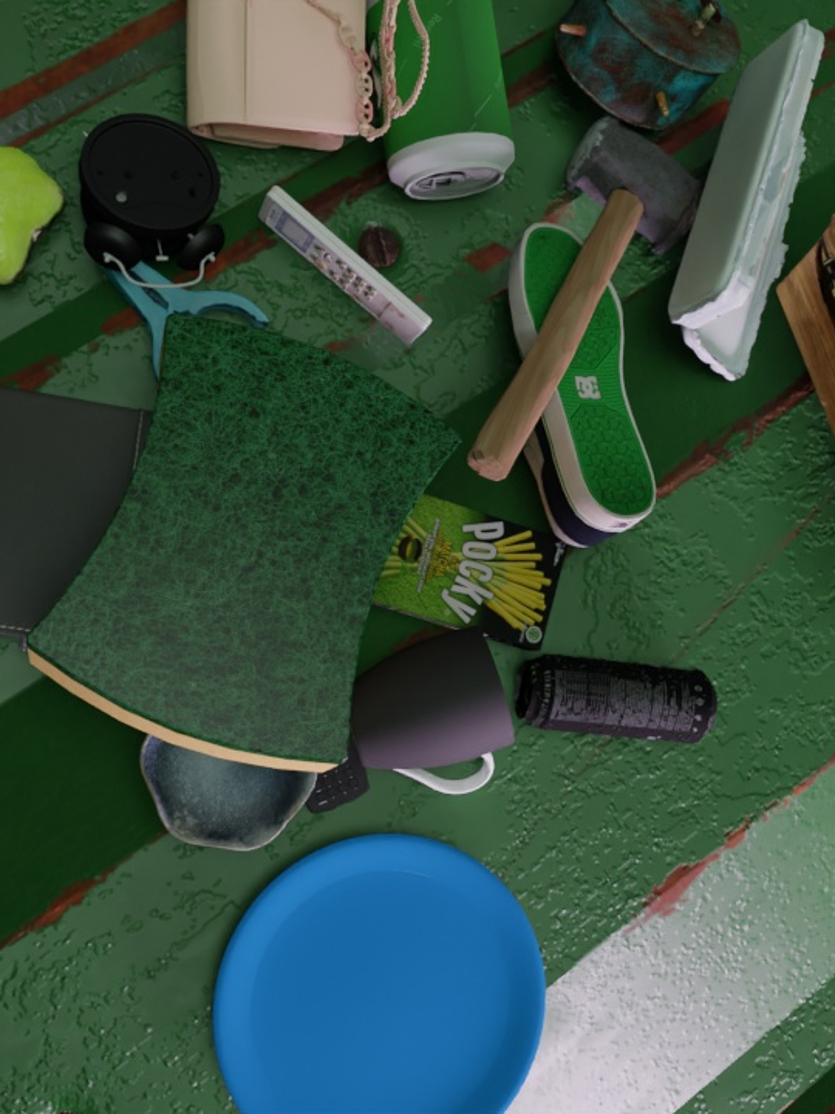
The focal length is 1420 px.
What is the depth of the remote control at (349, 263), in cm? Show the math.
Opposite edges: (264, 198), (422, 334)
Actual size parallel to the image plane ≈ 14.1 cm
Apparent size = √((422 − 264)² + (334 − 198)²) = 208 px
Distance from the camera = focal length × actual size / apparent size = 1420 × 14.1 / 208 = 96.3 cm
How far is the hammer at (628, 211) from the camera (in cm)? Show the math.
Opposite edges: (654, 143), (487, 479)
Actual size parallel to the image plane ≈ 25.0 cm
Apparent size = √((654 − 487)² + (479 − 143)²) = 375 px
Distance from the camera = focal length × actual size / apparent size = 1420 × 25.0 / 375 = 94.7 cm
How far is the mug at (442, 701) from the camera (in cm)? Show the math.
Opposite edges: (449, 631), (449, 795)
Actual size parallel to the image plane ≈ 10.9 cm
Apparent size = 795 − 631 = 164 px
Distance from the camera = focal length × actual size / apparent size = 1420 × 10.9 / 164 = 94.4 cm
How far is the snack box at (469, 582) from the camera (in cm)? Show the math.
Opposite edges: (390, 548), (553, 599)
Actual size parallel to the image plane ≈ 11.8 cm
Apparent size = √((553 − 390)² + (599 − 548)²) = 171 px
Distance from the camera = focal length × actual size / apparent size = 1420 × 11.8 / 171 = 98.0 cm
